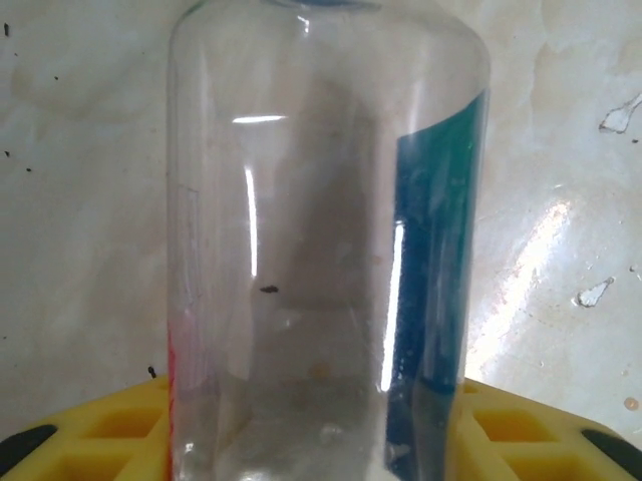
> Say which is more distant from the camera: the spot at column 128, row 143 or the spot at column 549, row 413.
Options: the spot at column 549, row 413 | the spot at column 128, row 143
the spot at column 128, row 143
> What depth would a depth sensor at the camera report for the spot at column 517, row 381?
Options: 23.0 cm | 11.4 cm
11.4 cm
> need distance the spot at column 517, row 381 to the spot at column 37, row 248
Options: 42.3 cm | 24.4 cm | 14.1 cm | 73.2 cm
14.1 cm
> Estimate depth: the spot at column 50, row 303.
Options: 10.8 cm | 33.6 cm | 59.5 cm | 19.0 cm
10.8 cm
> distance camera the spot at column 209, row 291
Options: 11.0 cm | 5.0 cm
11.0 cm
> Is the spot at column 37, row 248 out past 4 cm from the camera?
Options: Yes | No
Yes
